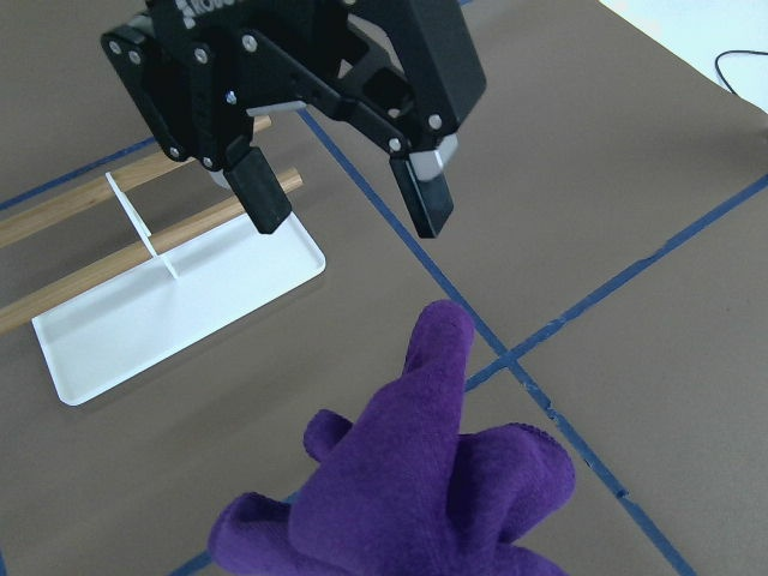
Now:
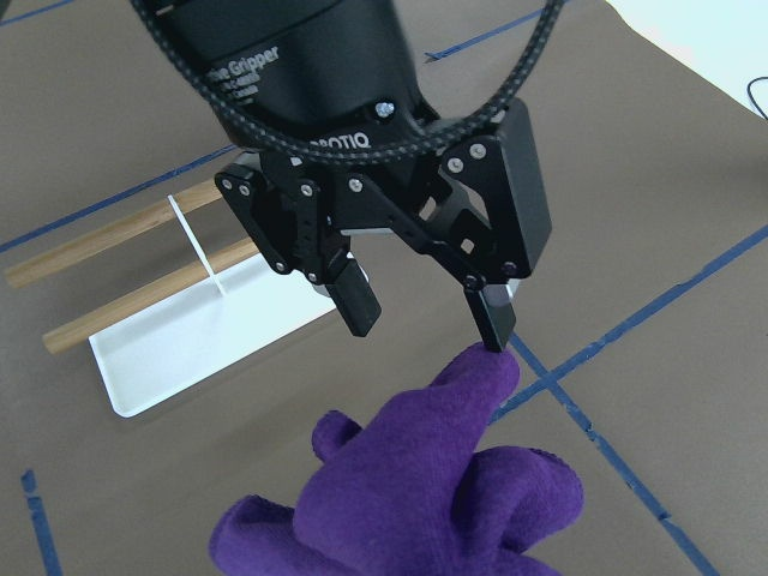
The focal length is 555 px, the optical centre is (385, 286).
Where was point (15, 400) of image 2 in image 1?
out of view
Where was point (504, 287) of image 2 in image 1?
moved
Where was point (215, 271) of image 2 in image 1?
[159, 250]
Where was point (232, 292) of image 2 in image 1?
[184, 275]
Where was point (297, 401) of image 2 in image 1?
[251, 385]
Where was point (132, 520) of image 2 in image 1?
[79, 511]
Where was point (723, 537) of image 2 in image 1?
[680, 512]
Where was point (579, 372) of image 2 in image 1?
[539, 350]
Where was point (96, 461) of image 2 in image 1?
[41, 451]
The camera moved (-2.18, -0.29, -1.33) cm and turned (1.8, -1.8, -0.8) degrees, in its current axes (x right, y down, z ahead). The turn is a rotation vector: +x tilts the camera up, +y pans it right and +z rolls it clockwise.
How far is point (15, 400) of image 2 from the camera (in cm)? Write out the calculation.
In image 1: out of view, so can't triangulate
Depth ≈ 47.5 cm
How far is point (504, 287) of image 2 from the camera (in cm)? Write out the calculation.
In image 1: it moved, so can't triangulate
Depth ≈ 22.6 cm
